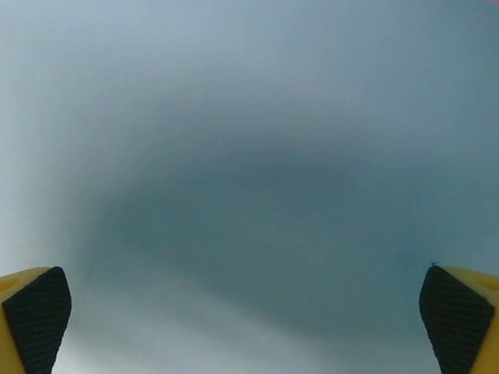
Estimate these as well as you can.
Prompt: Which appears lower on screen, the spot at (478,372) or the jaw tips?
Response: In the picture, the spot at (478,372) appears lower than the jaw tips.

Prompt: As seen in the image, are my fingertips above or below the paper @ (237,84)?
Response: In the image, the fingertips are below the paper @ (237,84).

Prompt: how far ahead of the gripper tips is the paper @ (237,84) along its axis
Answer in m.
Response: That'd be 0.037 meters.

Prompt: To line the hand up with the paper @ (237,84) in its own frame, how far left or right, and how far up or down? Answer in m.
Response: It's 0.002 meters left and 0.040 meters up in the gripper's frame.

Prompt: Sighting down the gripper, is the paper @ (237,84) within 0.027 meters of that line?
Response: no

